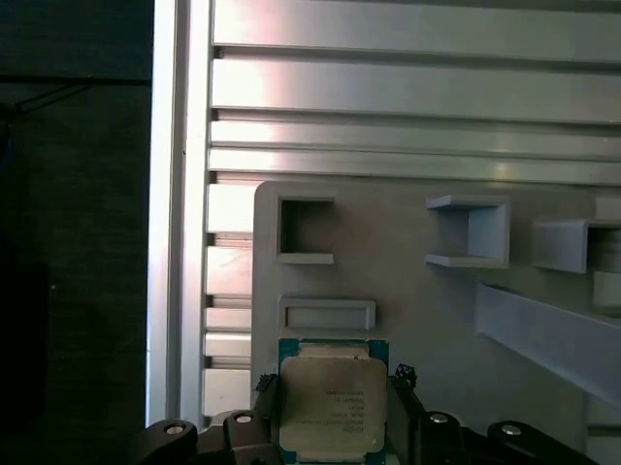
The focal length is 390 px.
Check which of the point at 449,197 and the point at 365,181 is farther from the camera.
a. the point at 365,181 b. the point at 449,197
a. the point at 365,181
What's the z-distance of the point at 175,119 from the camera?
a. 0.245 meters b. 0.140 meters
a. 0.245 meters
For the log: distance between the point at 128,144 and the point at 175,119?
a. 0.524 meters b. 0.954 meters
b. 0.954 meters
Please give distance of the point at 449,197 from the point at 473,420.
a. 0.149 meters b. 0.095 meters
a. 0.149 meters
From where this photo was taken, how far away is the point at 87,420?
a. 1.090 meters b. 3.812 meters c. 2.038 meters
a. 1.090 meters
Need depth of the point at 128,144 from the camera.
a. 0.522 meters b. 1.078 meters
b. 1.078 meters
